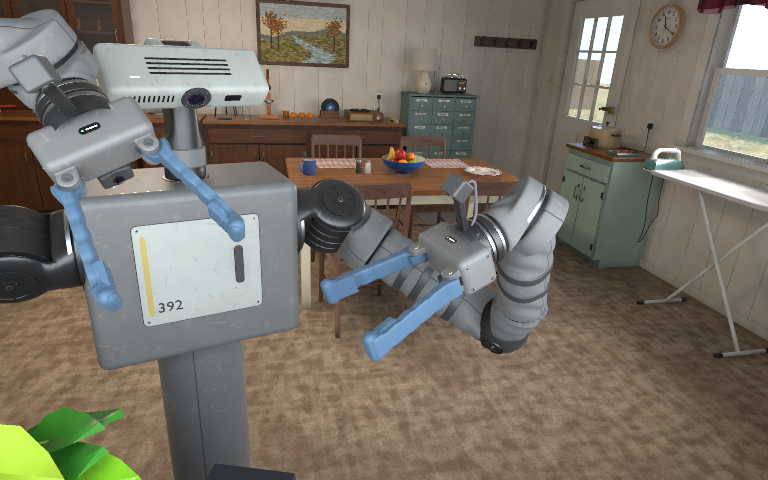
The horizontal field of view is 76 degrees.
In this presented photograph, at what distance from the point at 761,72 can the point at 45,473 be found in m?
3.841

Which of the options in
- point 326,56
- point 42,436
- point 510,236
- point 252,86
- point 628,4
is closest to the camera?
point 42,436

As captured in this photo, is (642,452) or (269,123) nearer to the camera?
(642,452)

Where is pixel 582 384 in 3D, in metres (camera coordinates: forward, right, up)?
(2.466, 0.990, -0.721)

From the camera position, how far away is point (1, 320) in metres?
2.763

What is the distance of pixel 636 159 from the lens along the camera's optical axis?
3580mm

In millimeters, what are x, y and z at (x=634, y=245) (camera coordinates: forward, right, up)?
(3874, 1963, -43)

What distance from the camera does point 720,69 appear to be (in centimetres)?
326.2

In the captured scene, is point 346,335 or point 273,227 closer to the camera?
point 273,227

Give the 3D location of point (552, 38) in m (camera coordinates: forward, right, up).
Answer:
(5.050, 1.721, 2.058)

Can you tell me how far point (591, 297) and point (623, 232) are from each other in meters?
0.749

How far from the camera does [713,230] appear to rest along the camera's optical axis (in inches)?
129.50

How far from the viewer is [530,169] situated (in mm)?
5566

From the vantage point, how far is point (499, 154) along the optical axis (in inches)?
219.99

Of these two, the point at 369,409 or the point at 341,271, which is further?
the point at 341,271

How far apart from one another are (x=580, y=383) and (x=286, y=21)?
3966mm

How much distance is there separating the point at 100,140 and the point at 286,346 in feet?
7.599

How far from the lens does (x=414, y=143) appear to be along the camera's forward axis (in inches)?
157.49

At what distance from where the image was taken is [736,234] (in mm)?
3128

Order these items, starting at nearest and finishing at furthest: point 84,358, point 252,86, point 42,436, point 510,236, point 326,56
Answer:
point 42,436
point 510,236
point 252,86
point 84,358
point 326,56

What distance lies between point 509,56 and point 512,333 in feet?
16.417

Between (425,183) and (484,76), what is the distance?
8.905 ft

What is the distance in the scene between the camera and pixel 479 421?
2.181 metres
